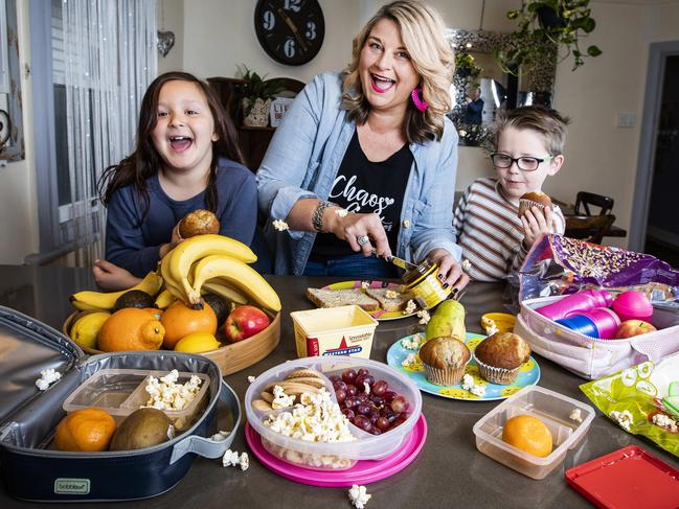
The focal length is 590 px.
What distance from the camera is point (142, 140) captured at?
1.76 m

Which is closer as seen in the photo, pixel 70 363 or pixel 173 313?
pixel 70 363

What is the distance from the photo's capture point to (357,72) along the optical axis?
76.5 inches

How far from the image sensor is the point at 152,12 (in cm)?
353

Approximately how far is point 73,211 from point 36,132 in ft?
1.50

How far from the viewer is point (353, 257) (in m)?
2.08

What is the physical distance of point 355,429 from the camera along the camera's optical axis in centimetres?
88

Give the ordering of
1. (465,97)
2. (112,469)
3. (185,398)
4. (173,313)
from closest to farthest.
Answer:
1. (112,469)
2. (185,398)
3. (173,313)
4. (465,97)

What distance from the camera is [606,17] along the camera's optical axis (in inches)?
202

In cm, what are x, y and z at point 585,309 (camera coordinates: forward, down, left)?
(134, 13, -56)

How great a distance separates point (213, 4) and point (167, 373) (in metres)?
4.39

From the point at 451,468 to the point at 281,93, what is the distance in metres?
4.33

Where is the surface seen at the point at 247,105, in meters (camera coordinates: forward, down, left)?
(4.64, -1.18, 0.73)

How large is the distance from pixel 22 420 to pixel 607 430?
940 millimetres

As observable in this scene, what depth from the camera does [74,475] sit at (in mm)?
767

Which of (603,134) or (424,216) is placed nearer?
(424,216)

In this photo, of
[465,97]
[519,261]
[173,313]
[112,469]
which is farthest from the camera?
[465,97]

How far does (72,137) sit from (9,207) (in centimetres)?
55

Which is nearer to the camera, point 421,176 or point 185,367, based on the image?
point 185,367

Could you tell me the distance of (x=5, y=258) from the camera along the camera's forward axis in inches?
88.4

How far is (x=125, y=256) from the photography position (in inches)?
69.0

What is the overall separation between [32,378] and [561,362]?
1.00m

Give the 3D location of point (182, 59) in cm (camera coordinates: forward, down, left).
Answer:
(475, -158, 127)
